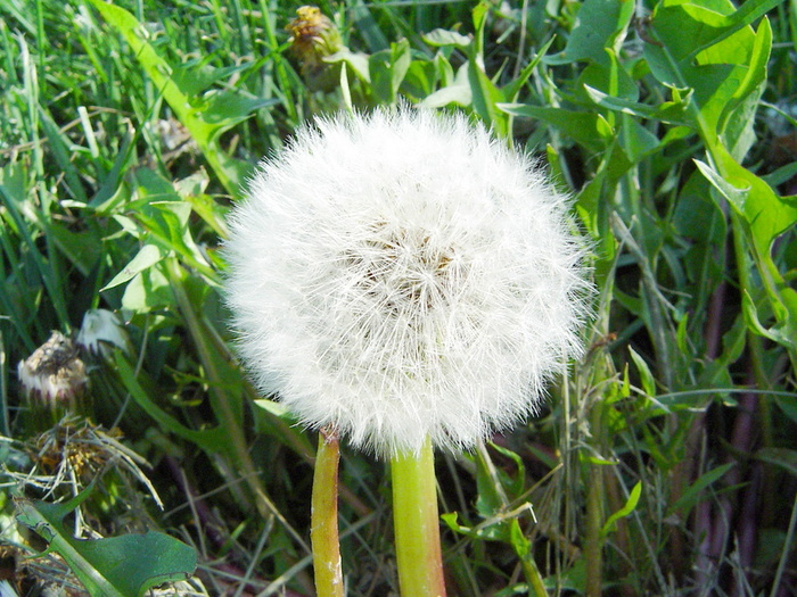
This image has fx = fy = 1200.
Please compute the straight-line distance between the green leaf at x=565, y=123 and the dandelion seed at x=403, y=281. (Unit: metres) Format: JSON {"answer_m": 0.040}
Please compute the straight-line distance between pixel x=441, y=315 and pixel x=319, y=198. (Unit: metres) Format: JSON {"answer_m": 0.023}
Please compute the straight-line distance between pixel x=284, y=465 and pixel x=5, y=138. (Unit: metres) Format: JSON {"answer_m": 0.083}
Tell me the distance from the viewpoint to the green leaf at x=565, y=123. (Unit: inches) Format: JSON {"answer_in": 7.0}
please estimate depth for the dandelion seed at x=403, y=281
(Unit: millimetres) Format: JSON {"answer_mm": 155}
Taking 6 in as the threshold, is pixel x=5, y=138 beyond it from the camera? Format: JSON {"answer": true}
